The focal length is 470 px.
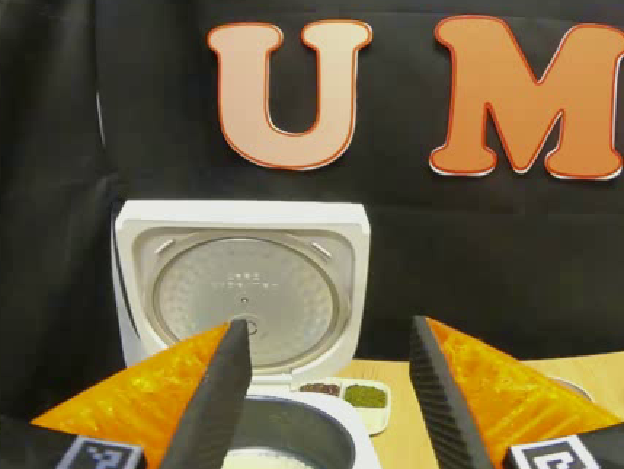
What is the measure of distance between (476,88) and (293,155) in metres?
0.374

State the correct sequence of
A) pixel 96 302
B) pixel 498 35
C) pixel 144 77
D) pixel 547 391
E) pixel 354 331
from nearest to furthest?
pixel 547 391
pixel 354 331
pixel 498 35
pixel 144 77
pixel 96 302

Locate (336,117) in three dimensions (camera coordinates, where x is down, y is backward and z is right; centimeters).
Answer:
(-24.4, -83.0, 4.6)

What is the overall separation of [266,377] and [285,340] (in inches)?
2.69

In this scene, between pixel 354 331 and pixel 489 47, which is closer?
pixel 354 331

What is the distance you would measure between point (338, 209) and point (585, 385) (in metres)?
0.626

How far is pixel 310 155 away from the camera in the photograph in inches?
34.36

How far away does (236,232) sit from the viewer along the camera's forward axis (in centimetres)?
42.7

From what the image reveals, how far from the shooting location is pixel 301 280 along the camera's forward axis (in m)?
0.458

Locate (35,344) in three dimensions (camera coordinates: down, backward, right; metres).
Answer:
(0.287, -0.818, -0.558)

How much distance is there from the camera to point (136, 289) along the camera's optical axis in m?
0.451

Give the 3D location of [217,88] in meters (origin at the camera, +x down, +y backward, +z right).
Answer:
(-0.335, -0.897, -0.198)

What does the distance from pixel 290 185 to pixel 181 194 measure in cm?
26.6

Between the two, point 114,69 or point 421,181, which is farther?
point 114,69

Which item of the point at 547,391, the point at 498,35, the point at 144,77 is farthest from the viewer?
the point at 144,77

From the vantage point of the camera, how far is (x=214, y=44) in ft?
2.813

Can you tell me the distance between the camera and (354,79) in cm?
79.5

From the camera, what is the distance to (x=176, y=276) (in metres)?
0.457

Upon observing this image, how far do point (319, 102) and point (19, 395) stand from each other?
2.979 feet

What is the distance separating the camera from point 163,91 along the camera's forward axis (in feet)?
3.048

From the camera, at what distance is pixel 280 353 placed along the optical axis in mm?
506

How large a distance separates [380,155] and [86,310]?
0.762 m

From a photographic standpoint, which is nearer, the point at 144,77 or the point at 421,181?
the point at 421,181
